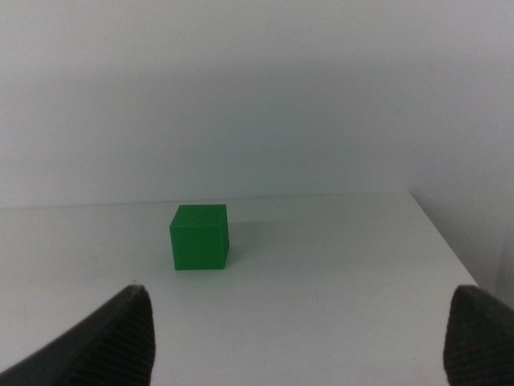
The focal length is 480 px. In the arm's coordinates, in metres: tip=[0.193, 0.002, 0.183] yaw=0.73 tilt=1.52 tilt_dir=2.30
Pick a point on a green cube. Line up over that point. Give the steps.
Green cube: pixel (199, 236)
Where the gripper would land: below the picture
Offset right in the picture ~ -0.081 m
Offset up in the picture ~ 0.326 m
Picture right, in the arm's axes = (cos(yaw), sin(yaw)) = (cos(0.73), sin(0.73)) = (0.745, 0.667)
Picture up, in the arm's axes = (-sin(yaw), cos(yaw)) = (-0.667, 0.745)
Move = offset right * picture right + offset up * picture up = -0.081 * (0.745, 0.667) + 0.326 * (-0.667, 0.745) = (-0.278, 0.189) m
New position = tip + move = (0.193, 0.002) + (-0.278, 0.189) = (-0.085, 0.191) m
Distance to move = sqrt((-0.278)**2 + 0.189**2) = 0.336 m
Already lined up (within 0.02 m)? 0.336 >= 0.02, so no
